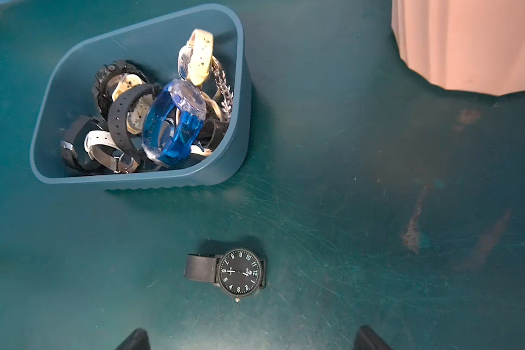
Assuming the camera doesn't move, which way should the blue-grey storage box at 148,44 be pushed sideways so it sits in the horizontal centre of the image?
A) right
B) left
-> A
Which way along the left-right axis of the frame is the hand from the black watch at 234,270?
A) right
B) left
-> A
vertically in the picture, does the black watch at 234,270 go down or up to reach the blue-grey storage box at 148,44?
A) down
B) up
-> B
